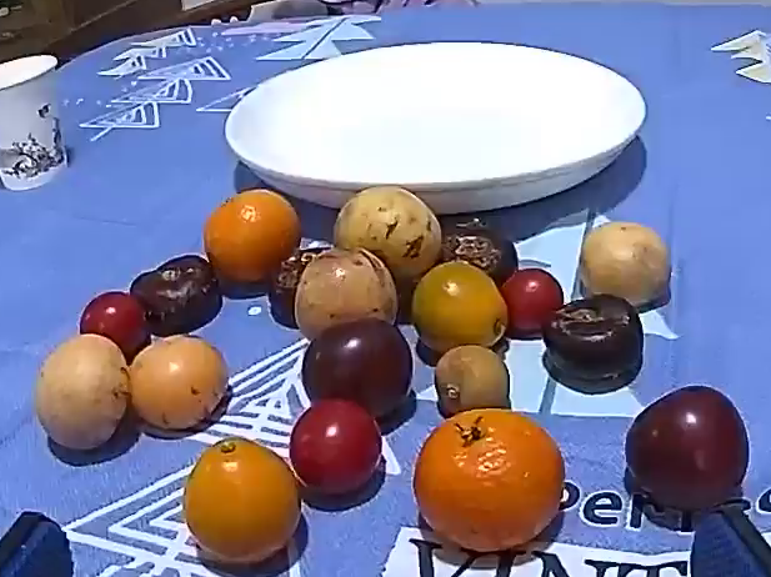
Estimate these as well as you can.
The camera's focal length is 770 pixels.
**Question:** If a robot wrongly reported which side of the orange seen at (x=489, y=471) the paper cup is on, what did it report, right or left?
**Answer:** Right.

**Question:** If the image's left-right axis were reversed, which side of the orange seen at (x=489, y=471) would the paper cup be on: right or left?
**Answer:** Right.

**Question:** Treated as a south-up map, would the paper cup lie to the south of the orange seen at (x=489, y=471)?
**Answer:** Yes.

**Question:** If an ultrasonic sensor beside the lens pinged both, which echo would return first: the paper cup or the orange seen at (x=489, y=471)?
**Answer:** The orange.

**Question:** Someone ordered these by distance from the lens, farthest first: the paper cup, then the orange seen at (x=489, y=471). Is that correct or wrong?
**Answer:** Correct.

